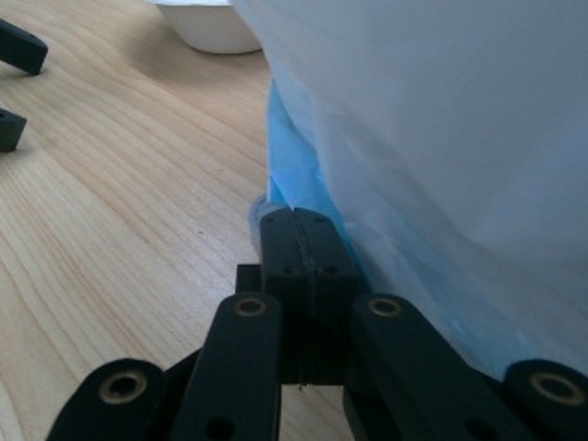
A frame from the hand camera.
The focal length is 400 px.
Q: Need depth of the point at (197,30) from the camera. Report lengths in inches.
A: Looks like 9.5in.
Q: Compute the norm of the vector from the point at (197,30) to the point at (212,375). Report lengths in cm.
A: Roughly 23.8cm in a straight line.
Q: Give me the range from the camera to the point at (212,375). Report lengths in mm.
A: Close to 53mm.
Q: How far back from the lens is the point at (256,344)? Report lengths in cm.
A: Approximately 6.0cm.
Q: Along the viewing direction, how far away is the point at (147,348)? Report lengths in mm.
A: I'd say 132mm.
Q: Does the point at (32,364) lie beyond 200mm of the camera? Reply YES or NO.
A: NO
